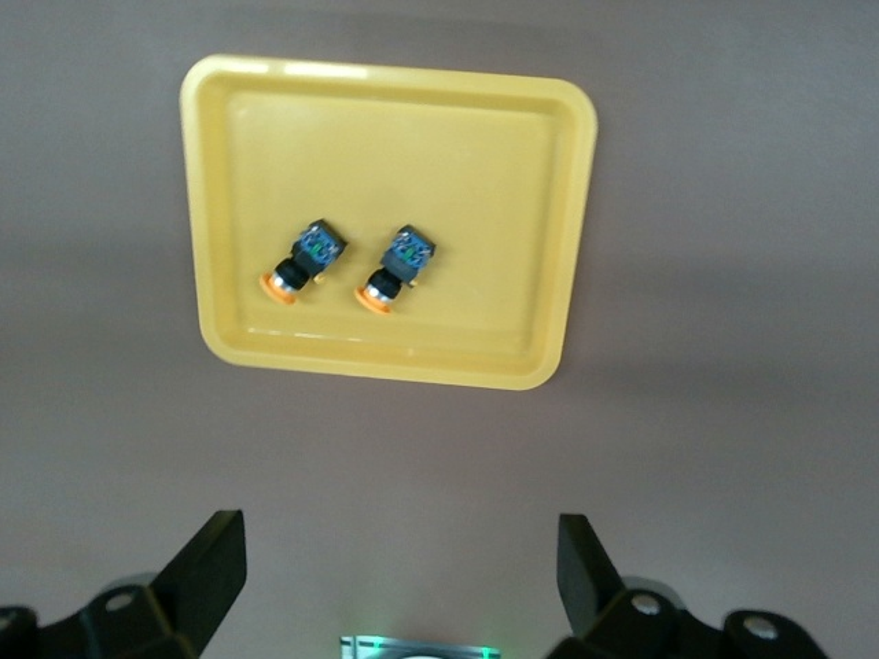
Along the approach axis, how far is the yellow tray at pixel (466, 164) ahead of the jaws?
The gripper's remaining advance to be level with the yellow tray at pixel (466, 164) is 311mm.

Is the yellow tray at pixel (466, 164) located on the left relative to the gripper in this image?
no

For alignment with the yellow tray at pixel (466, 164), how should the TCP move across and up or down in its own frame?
The in-plane displacement from the gripper axis to the yellow tray at pixel (466, 164) amounts to 34mm right and 168mm up.

